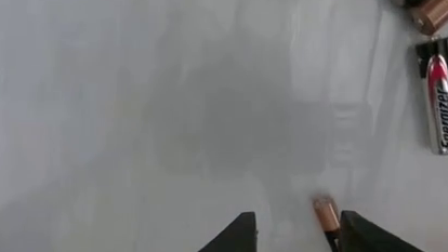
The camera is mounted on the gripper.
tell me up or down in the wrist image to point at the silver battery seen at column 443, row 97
up

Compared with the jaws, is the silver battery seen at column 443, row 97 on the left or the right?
right

